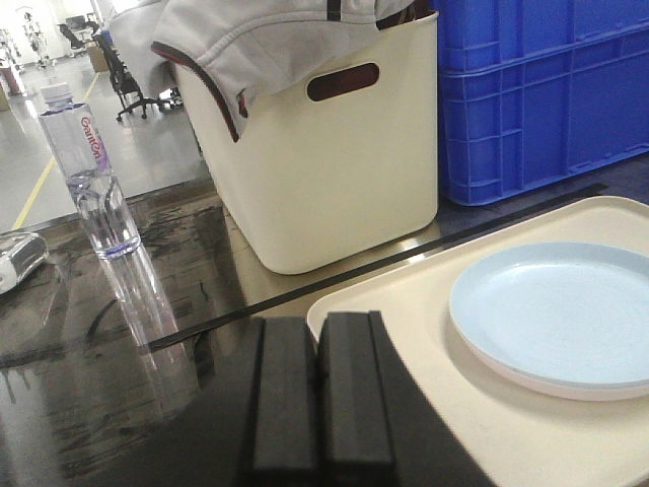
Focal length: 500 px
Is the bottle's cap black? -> No, it's white.
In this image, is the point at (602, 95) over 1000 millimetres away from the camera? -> No
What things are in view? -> A clear bottle, a cream bin with a grey cloth over it, blue plastic crates, a light blue plate on a cream tray, a dark glossy table, an office chair in the background and black gripper fingers.
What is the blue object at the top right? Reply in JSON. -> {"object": "plastic crate"}
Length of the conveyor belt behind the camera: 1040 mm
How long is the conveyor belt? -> The conveyor belt is 1040 mm long.
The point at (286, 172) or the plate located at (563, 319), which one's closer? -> The plate located at (563, 319)
